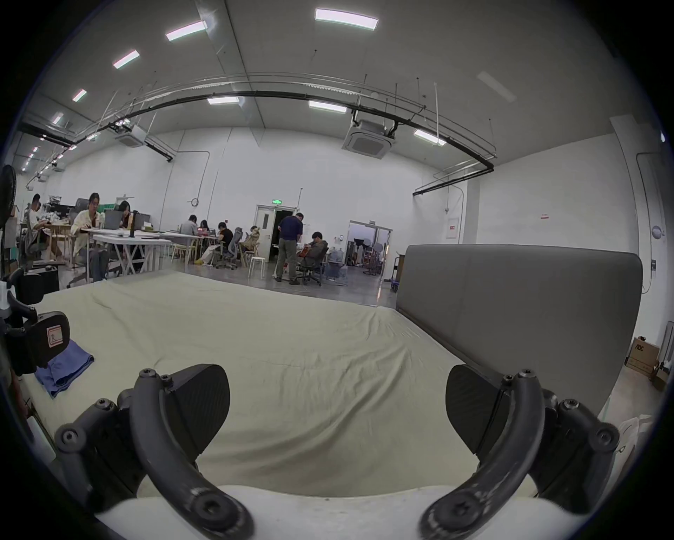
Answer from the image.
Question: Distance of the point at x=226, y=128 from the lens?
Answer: 237.2in from the camera.

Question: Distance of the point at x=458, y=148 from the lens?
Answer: 134.4in from the camera.

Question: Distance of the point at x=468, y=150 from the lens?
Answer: 133.3in from the camera.

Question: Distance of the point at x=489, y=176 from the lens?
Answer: 229.5in from the camera.

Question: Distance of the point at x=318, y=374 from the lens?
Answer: 21.0in from the camera.

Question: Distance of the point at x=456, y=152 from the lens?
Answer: 220.6in from the camera.

